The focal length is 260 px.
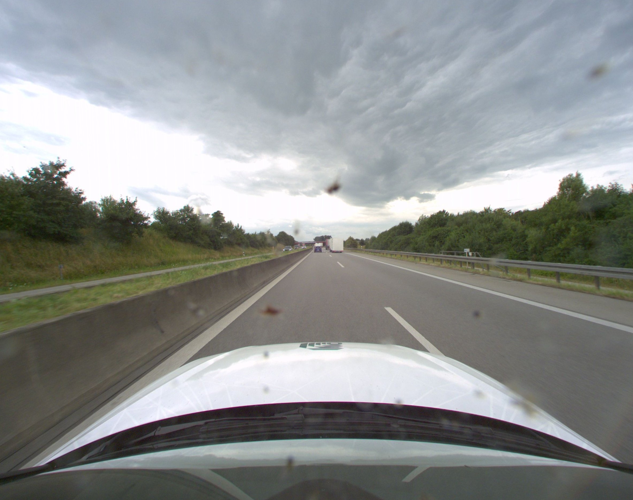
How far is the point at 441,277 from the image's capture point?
38.3ft

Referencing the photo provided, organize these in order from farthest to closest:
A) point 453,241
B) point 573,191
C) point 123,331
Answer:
1. point 453,241
2. point 573,191
3. point 123,331

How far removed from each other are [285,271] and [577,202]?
111 feet

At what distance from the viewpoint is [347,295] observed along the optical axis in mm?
7797

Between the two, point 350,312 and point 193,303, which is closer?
point 193,303

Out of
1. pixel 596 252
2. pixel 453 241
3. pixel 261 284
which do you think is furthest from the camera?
pixel 453 241

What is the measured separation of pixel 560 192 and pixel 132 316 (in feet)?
138

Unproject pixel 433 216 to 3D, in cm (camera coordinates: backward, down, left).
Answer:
(-7411, -963, -3336)

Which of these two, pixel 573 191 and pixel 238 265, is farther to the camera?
pixel 573 191

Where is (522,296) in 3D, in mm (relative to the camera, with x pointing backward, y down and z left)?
(-7260, 1282, -5722)

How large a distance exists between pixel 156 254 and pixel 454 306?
35737 millimetres

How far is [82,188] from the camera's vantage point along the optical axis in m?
24.3

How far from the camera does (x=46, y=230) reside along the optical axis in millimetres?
21228

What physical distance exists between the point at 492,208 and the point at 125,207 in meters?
64.5

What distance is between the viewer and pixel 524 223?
45256mm

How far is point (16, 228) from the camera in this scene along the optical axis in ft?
61.7

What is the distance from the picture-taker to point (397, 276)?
1232cm

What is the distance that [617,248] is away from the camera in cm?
2266

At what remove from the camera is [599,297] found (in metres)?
6.96

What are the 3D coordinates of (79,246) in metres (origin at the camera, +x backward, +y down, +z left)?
(-24.05, -0.37, 21.89)

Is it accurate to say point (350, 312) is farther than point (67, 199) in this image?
No

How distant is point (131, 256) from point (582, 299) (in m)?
35.0

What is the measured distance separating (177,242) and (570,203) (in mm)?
52560
